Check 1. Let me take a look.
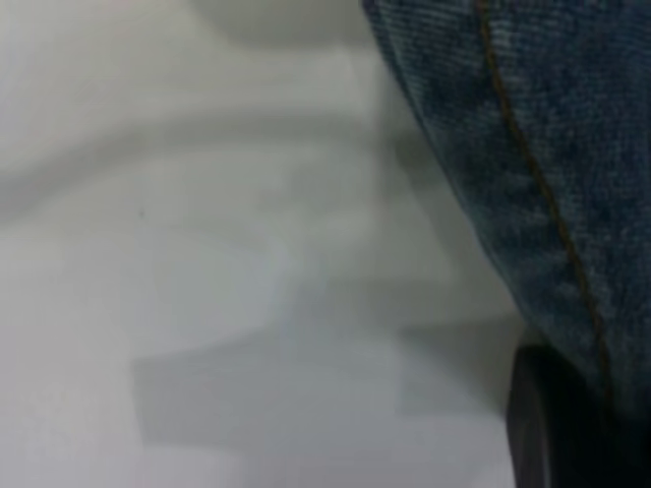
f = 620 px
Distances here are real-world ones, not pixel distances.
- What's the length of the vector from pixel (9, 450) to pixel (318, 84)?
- 4.1 inches
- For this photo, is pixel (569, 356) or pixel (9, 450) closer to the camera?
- pixel (569, 356)
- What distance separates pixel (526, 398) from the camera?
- 4.5 inches
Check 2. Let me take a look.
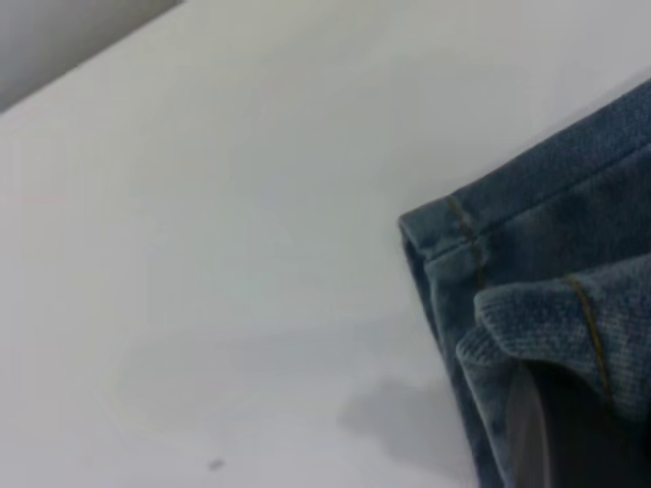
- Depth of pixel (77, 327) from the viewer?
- 7.7 inches
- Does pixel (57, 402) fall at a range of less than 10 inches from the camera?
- yes
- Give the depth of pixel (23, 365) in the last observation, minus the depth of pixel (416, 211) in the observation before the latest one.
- 3.0 inches
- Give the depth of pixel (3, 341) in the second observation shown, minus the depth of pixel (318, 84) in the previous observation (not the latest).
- 3.5 inches
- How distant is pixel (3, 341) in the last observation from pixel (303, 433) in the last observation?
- 4.2 inches
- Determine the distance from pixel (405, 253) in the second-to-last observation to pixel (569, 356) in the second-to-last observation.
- 1.4 inches
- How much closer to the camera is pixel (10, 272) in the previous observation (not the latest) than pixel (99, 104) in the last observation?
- 3.2 inches
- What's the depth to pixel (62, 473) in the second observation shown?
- 7.4 inches
